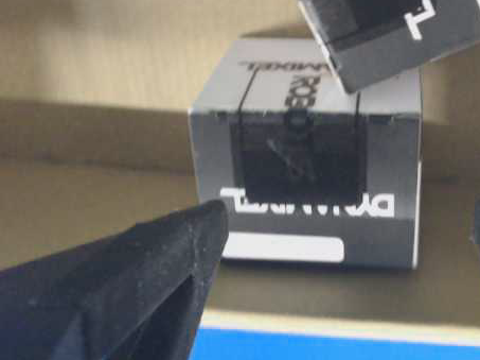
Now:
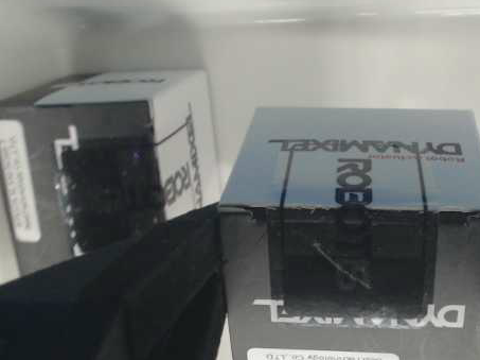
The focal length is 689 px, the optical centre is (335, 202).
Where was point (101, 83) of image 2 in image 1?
out of view
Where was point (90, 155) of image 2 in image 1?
out of view
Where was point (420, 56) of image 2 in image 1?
out of view
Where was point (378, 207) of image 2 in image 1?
moved
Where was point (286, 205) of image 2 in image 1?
moved
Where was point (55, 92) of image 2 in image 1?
out of view
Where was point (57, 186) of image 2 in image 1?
out of view
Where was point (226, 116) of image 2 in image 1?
out of view
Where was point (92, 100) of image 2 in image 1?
out of view
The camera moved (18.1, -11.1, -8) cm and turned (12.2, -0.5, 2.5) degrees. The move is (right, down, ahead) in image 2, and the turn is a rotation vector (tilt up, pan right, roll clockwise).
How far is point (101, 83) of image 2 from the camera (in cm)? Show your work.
Match in image 1: out of view, so can't triangulate
Depth ≈ 21.3 cm
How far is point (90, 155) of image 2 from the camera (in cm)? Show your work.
Match in image 1: out of view, so can't triangulate
Depth ≈ 18.9 cm
